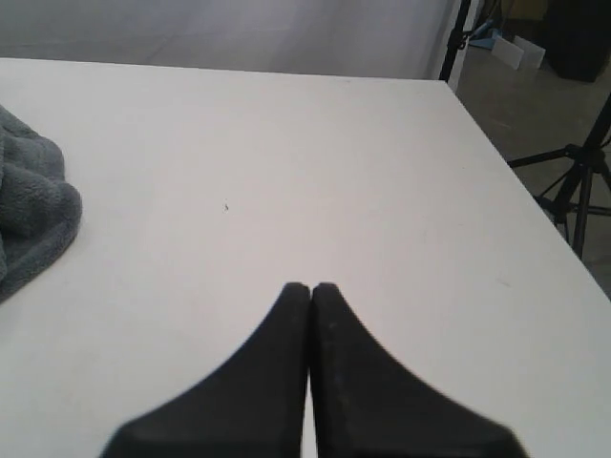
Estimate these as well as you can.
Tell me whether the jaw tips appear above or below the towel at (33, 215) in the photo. Below
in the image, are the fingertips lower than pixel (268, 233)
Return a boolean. True
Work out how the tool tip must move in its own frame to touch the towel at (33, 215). Left by 7.4 inches, then down by 1.8 inches, then forward by 8.3 inches
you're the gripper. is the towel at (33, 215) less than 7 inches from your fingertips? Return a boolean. False
